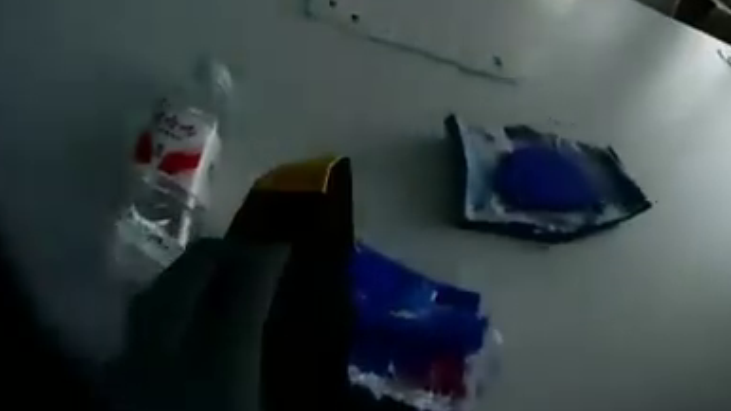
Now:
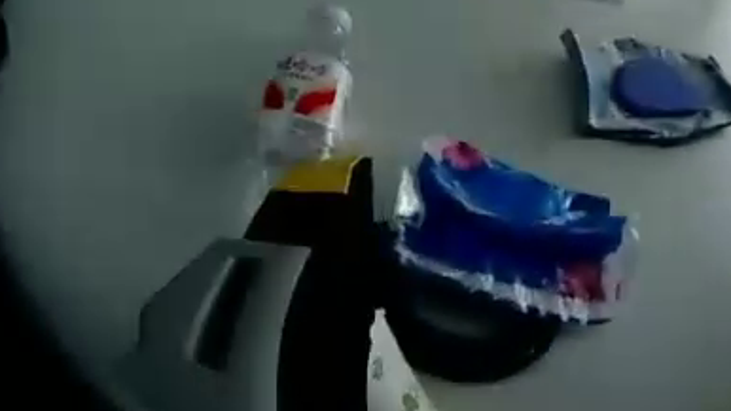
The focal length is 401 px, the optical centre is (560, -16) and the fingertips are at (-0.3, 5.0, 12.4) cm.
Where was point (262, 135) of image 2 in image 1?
[131, 185]
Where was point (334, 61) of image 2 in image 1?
[204, 123]
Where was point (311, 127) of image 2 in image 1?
[174, 189]
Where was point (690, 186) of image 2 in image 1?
[570, 286]
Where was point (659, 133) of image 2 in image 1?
[544, 227]
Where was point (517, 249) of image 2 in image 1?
[374, 337]
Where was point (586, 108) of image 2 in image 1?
[462, 199]
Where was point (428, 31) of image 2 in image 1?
[311, 99]
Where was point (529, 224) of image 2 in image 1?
[384, 316]
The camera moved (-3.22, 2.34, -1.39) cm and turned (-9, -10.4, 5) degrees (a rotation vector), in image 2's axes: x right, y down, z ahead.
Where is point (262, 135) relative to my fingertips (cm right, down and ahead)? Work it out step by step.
Same point in image 1: (131, 185)
Lens distortion: too large to triangulate
Estimated depth ≈ 16.1 cm
Right of the camera ≈ -16.2 cm
Down from the camera ≈ 8.2 cm
Offset = (right, down, depth) - fingertips = (-16.2, 8.2, 16.1) - (-0.3, 5.0, 12.4) = (-15.9, 3.2, 3.7) cm
Between the fingers? no
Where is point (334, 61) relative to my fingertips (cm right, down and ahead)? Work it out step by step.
Same point in image 1: (204, 123)
Lens distortion: too large to triangulate
Estimated depth ≈ 21.0 cm
Right of the camera ≈ -13.6 cm
Down from the camera ≈ 4.6 cm
Offset = (right, down, depth) - fingertips = (-13.6, 4.6, 21.0) - (-0.3, 5.0, 12.4) = (-13.3, -0.4, 8.6) cm
Between the fingers? no
